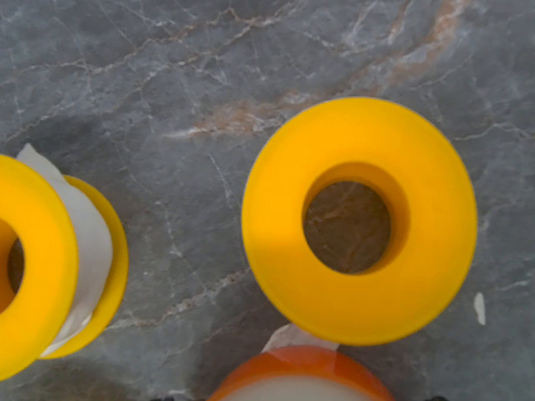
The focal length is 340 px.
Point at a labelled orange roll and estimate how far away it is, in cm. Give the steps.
Location: (364, 140)
Edge pixels: (241, 221), (476, 221)
Size in the image = 476 − 241 = 235 px
True size ≈ 5.8 cm
Depth = focal length × true size ÷ size in the image = 340 × 5.8 ÷ 235 = 8.4 cm
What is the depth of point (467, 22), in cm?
11.0
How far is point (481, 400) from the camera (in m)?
0.10
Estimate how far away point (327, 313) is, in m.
0.08
